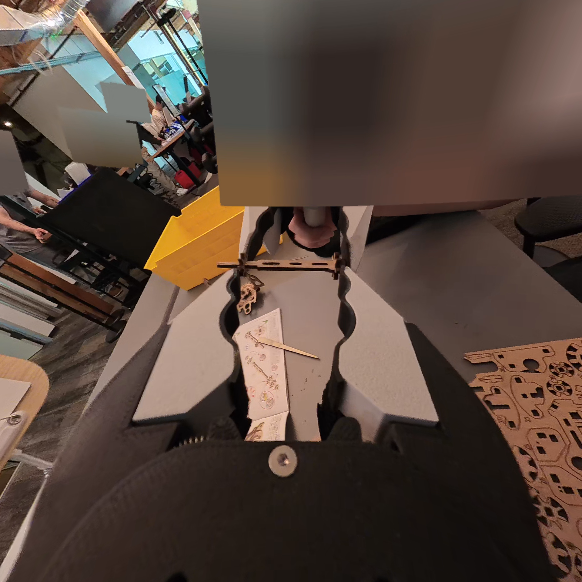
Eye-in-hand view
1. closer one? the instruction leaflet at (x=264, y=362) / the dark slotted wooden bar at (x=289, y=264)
The dark slotted wooden bar, by the look of it.
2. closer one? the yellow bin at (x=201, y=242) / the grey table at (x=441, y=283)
The grey table, by the look of it.
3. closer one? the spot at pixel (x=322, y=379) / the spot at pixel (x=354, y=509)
The spot at pixel (x=354, y=509), by the look of it.
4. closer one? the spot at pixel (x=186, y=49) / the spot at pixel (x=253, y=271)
The spot at pixel (x=253, y=271), by the look of it.
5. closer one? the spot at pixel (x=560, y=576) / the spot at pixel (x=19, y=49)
The spot at pixel (x=560, y=576), by the look of it.
